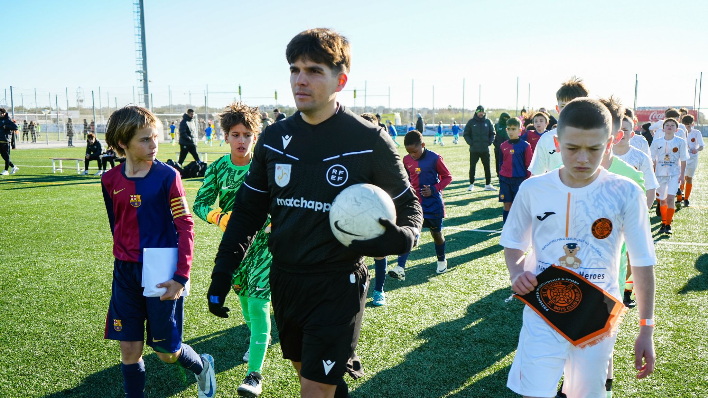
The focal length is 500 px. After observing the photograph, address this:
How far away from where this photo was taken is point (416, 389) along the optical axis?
3709mm

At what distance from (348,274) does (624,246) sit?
74.6 inches

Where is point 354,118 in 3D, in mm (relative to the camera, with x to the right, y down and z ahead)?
(1, -386, 2406)

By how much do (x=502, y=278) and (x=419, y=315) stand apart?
1749 mm

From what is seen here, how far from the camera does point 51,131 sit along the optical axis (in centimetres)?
4062

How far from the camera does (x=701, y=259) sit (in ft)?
23.4

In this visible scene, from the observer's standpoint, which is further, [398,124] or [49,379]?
[398,124]

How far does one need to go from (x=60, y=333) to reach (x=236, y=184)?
226cm

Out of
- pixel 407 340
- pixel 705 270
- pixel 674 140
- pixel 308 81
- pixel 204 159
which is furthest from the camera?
pixel 204 159

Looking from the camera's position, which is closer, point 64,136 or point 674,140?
point 674,140

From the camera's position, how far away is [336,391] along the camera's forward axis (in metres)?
2.63

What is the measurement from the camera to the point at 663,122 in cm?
1051

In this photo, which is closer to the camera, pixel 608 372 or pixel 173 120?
pixel 608 372

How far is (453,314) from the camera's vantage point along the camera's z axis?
17.1 ft

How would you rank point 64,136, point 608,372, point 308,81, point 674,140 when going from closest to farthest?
point 308,81, point 608,372, point 674,140, point 64,136

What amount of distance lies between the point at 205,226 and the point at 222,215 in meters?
5.85

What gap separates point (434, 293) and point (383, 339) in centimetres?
146

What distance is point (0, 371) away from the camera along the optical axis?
12.7 ft

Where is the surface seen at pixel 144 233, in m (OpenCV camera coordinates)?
(-1.30, 0.21, 3.10)

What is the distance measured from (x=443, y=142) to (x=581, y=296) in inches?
1491

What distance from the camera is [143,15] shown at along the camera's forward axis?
114ft

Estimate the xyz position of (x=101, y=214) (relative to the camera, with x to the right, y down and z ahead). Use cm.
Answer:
(-514, 31, 1018)

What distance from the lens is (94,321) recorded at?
193 inches
